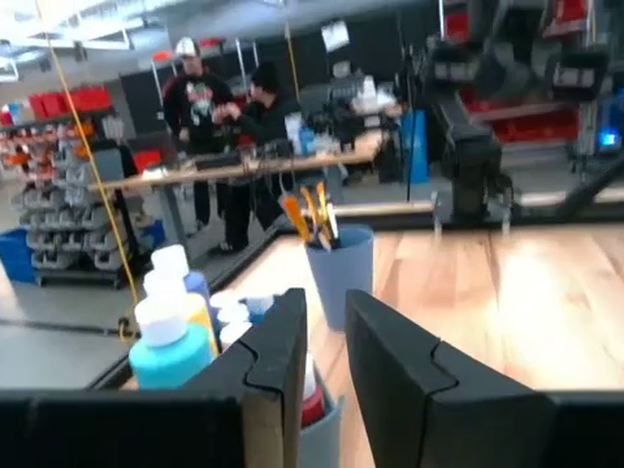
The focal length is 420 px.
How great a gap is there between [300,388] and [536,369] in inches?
14.87

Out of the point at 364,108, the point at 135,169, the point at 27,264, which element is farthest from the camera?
the point at 27,264

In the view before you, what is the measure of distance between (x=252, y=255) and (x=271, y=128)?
200.4cm

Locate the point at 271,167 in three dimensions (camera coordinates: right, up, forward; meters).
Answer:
(-0.221, 0.357, 2.244)

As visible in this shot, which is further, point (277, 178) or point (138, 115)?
point (138, 115)

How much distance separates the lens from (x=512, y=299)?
1.679ft

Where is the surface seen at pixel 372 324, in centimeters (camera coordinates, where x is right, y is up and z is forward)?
(1.2, -1.8, 8.3)

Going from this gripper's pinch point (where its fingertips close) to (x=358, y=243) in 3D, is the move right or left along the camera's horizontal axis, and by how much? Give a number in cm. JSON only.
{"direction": "right", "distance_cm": 5.0}

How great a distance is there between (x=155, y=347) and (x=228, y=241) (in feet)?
10.290

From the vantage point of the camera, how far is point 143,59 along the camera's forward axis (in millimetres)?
4964

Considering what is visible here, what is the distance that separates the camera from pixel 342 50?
472.0 centimetres

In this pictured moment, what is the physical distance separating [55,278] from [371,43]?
3.875 metres

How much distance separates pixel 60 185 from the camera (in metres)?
2.798

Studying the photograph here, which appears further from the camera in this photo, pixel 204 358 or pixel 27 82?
pixel 27 82

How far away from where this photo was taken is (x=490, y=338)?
44.6 cm

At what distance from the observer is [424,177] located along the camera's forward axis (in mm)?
4294

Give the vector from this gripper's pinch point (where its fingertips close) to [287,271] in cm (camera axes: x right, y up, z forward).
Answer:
(-4.4, -4.1, 58.5)

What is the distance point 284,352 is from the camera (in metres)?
0.071

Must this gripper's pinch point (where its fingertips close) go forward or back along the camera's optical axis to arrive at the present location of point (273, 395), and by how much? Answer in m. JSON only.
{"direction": "back", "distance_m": 0.051}

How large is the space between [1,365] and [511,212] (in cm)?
265.4

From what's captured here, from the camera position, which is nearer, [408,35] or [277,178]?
[277,178]

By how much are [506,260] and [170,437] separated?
2.114ft

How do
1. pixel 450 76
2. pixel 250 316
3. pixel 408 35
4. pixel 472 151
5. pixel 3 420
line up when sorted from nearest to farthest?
pixel 3 420 → pixel 250 316 → pixel 450 76 → pixel 472 151 → pixel 408 35

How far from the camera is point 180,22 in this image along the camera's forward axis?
4.875m

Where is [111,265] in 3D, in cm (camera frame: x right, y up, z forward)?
(-146.9, -23.3, 298.7)

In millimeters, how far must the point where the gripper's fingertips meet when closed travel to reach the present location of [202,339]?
173

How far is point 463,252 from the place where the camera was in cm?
65.7
